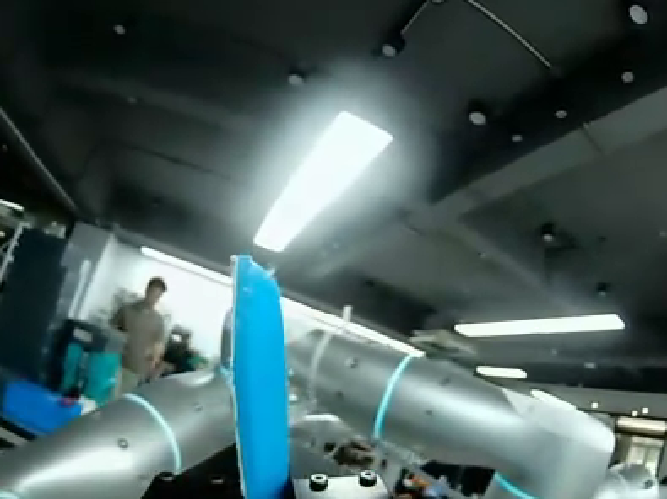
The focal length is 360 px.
Prompt: In this picture, how far from the camera is the spot at (181, 76) (m)?
Response: Approx. 2.49 m

Prompt: Distance from the spot at (181, 76) to the spot at (22, 268) (m)?
Response: Approx. 1.98 m

Prompt: So which is further, the spot at (22, 268) or the spot at (549, 488)?
Response: The spot at (22, 268)

Prompt: For this image, determine the depth of the spot at (176, 272). Use m.
Response: Approx. 4.83 m

